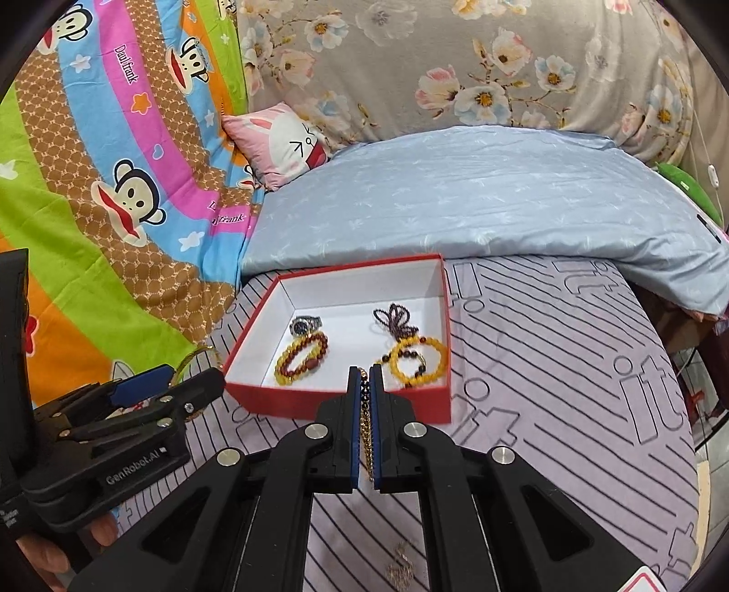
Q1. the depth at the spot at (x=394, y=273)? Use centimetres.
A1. Looks like 35.3 cm.

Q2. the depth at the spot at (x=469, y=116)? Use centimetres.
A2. Looks like 86.3 cm.

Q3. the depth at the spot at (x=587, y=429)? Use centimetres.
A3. Looks like 17.9 cm.

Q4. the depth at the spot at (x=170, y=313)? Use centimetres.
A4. Looks like 44.1 cm.

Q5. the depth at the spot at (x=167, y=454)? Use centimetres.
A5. Looks like 8.2 cm.

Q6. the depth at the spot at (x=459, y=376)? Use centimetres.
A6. Looks like 26.9 cm.

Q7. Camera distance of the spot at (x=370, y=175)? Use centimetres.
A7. It's 73.4 cm away.

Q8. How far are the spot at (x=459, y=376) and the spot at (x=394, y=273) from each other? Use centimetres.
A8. About 15.2 cm apart.

